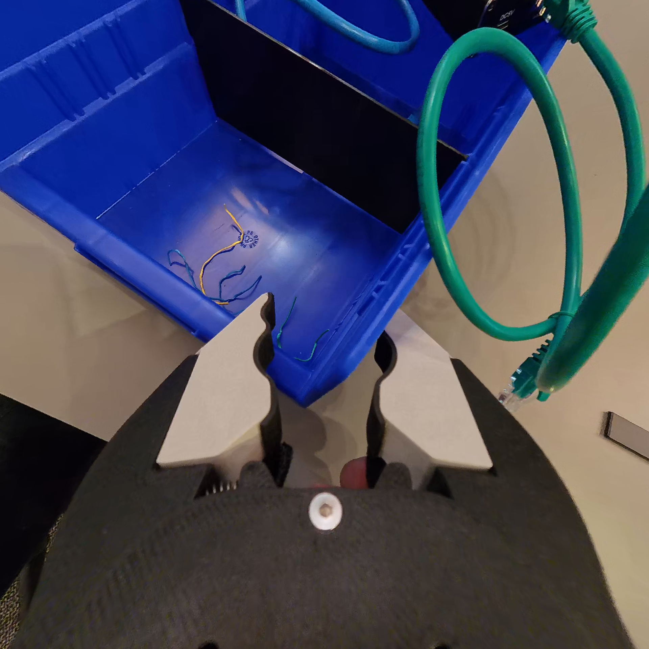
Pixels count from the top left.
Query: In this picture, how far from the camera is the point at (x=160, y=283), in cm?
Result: Around 13.5 centimeters
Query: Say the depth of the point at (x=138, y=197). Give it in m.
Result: Around 0.200 meters
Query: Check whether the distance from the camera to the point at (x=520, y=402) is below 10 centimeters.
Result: No
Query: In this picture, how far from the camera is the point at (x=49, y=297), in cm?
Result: Around 17.6 centimeters
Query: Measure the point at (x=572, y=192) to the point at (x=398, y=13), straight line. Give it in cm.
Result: Around 20.4 centimeters
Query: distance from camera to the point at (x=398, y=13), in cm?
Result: Around 20.4 centimeters
